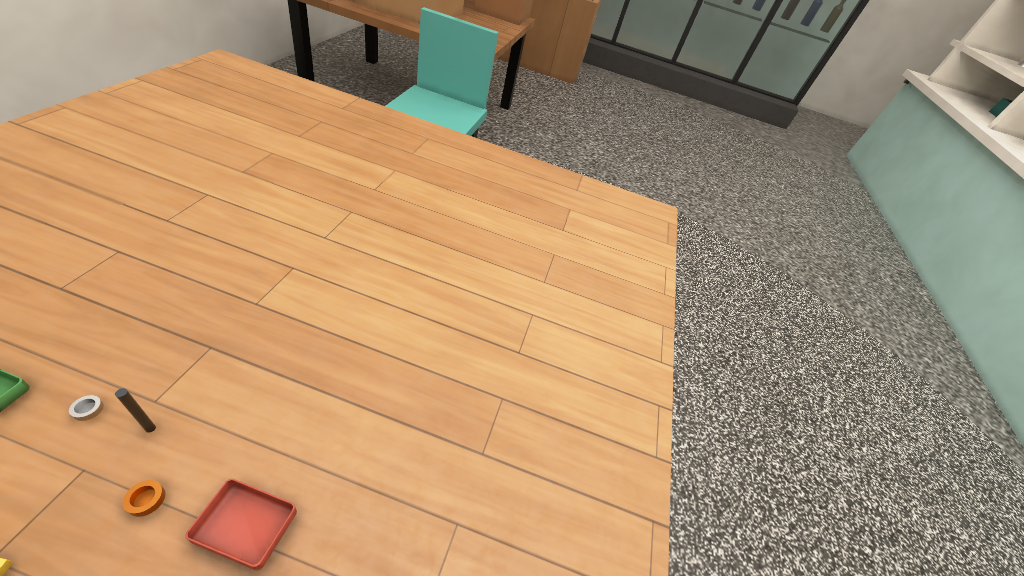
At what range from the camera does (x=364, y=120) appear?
173.4cm

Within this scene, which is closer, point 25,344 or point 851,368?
point 25,344

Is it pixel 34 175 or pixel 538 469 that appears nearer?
pixel 538 469

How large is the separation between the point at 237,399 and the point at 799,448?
2.253 meters

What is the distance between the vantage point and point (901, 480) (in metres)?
2.010

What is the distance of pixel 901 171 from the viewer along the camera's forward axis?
393.5cm

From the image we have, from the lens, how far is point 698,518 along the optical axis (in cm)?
169.0

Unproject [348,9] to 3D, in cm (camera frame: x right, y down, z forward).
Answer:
(-101.5, -173.0, 271.6)

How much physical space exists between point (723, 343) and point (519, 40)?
2.733 meters

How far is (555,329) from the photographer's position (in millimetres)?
1186

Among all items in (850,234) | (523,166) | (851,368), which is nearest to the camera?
(523,166)

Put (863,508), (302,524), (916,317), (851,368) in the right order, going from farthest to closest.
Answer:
(916,317), (851,368), (863,508), (302,524)

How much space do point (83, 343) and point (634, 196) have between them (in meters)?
1.694

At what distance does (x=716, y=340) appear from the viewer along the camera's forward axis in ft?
7.852

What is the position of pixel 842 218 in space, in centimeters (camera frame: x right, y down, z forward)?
(284.0, -59.7, 375.8)

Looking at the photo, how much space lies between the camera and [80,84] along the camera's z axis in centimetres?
232.3

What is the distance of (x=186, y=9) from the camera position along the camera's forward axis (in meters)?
2.724

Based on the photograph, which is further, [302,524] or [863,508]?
[863,508]

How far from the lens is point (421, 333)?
108.5 centimetres

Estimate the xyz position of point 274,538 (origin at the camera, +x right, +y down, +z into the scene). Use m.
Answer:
(-0.386, 0.407, 0.710)

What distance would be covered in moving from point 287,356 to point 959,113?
16.313 feet

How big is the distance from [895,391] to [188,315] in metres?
3.221

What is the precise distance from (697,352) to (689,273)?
648 millimetres
